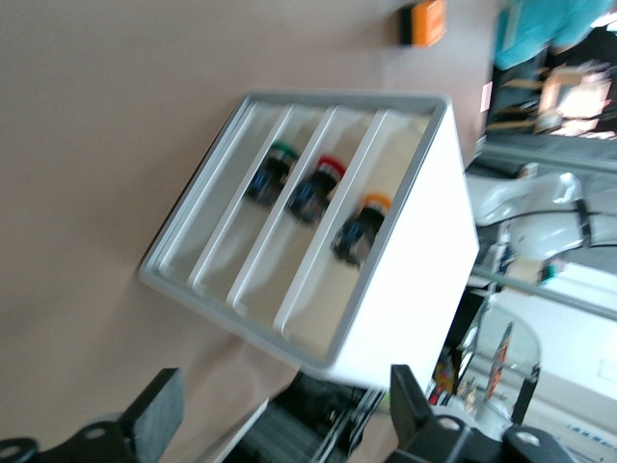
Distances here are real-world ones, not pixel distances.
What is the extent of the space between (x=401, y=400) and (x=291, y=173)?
31.2 cm

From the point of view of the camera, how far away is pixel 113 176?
0.41 metres

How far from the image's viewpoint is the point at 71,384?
1.424ft

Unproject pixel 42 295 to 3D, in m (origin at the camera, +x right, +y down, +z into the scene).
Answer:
(-0.279, 0.062, 0.384)

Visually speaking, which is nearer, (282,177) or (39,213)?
(39,213)

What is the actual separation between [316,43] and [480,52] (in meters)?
0.89

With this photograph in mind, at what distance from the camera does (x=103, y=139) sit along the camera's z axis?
39.0 cm

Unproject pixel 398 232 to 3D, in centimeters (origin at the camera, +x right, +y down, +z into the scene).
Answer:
(7.7, -0.2, 33.2)

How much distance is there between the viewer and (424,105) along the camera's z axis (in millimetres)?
366

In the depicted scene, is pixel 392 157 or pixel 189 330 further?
pixel 189 330

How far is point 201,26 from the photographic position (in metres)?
0.44

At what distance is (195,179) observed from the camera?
47.9 cm

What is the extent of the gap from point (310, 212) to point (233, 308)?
0.13m

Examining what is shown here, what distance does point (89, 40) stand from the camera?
35.5 cm

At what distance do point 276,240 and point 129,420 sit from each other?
0.29m

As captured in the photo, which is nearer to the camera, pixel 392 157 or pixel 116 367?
pixel 392 157

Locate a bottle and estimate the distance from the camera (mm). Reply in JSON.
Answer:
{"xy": [360, 230], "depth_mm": 380}

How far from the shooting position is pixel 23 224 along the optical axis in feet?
1.16
